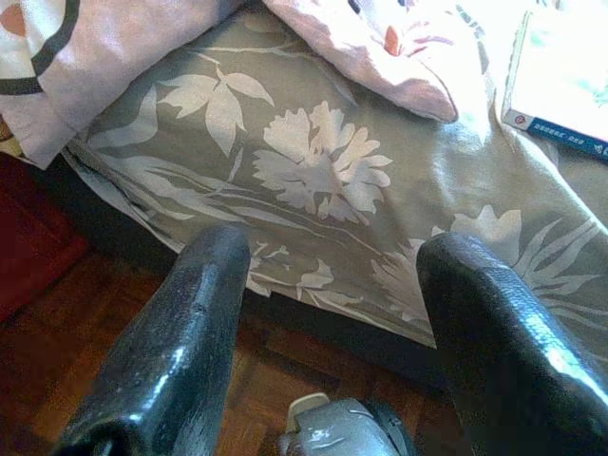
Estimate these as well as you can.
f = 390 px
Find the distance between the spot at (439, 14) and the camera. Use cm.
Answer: 29.3 cm
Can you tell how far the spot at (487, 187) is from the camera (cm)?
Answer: 26.1 cm
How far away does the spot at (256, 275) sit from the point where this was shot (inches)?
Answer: 17.3 in
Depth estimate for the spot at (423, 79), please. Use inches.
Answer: 9.7 in
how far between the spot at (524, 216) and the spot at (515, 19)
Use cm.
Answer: 19.4 cm
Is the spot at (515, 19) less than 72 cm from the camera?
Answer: yes
